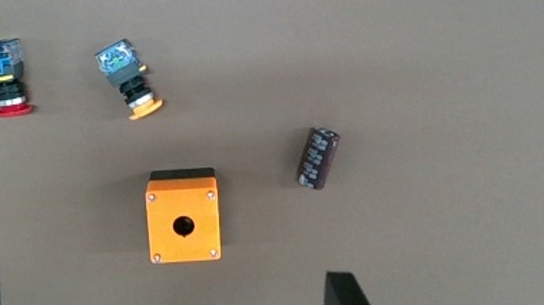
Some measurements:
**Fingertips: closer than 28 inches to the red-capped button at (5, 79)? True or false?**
True.

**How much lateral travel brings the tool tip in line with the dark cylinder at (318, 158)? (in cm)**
Maybe 13.7 centimeters to the right.

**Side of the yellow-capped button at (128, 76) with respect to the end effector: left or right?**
Hmm, left.

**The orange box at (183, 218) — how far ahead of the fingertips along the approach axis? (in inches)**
Something like 15.6 inches.

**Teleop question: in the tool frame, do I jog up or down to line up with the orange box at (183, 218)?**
The gripper should go down.

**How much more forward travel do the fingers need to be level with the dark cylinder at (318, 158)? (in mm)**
Around 420 millimeters to go.

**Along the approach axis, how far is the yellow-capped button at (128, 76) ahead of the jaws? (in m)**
Looks like 0.410 meters.

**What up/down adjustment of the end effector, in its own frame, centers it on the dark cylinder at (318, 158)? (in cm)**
Move the gripper 6.8 centimeters down.

